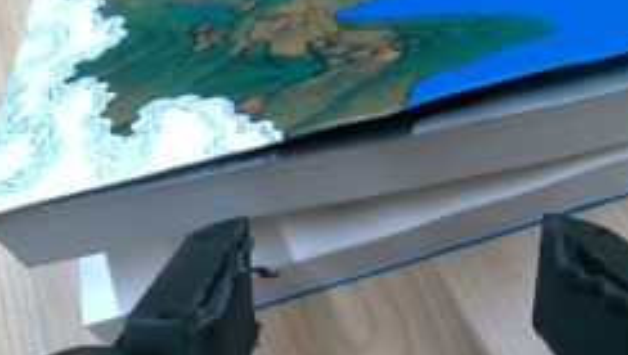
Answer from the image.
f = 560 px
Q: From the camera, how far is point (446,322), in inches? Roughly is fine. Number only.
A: 5
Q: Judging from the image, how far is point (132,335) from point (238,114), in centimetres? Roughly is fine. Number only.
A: 5
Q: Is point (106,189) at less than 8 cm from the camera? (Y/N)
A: N
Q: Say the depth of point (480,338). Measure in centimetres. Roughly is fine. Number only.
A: 12
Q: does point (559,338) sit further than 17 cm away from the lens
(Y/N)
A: N
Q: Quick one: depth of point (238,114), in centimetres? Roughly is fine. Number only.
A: 11
